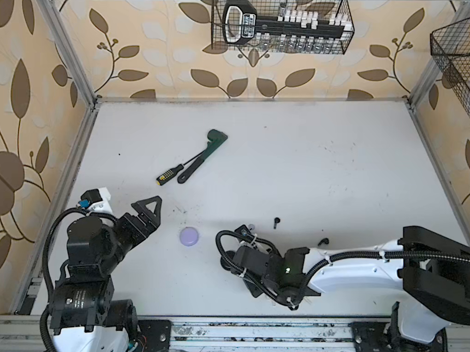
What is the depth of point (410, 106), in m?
1.232
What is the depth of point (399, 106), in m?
1.216
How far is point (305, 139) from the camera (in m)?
1.114
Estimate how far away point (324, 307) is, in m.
0.814
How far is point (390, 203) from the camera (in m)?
0.964
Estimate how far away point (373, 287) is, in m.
0.507
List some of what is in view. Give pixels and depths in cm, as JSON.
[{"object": "black yellow screwdriver", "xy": [169, 173], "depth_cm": 100.8}, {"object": "green pipe wrench", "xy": [217, 138], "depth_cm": 109.7}]
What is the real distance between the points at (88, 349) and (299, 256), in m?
0.361
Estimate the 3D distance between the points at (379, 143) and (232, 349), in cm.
74.3
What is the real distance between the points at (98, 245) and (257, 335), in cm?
43.2
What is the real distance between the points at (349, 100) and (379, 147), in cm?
24.0
